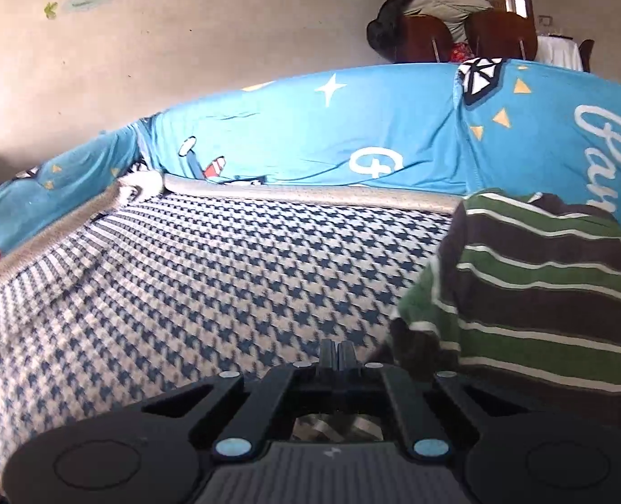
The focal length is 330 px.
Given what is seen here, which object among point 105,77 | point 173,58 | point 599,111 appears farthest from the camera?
point 173,58

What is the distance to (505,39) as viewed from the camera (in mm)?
1152

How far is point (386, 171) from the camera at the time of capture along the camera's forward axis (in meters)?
0.426

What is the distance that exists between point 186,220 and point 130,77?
32.41 inches

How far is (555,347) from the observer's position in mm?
166

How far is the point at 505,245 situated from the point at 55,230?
30.53 inches

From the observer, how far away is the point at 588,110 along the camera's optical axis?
25.3cm

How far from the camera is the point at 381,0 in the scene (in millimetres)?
1553

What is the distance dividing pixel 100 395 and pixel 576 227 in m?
0.457

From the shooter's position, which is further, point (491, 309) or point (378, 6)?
point (378, 6)

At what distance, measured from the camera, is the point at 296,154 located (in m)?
0.509

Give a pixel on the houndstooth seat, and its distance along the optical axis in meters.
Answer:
(221, 280), 0.348 meters

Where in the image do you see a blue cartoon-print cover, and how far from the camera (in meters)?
(374,136), 0.425 meters

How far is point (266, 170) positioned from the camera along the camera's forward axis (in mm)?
555

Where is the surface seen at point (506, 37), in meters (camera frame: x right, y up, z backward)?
(0.890, 1.027, -1.140)

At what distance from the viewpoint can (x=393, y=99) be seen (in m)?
0.397

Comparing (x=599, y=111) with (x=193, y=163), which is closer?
(x=599, y=111)

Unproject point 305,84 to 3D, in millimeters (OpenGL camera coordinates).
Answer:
(-11, 259, -475)

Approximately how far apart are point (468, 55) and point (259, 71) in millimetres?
1047
